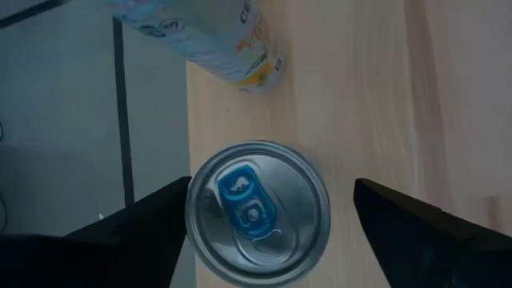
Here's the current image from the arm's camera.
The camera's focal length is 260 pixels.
the blue-tab can at (258, 212) lateral offset: Left: 1.0 cm.
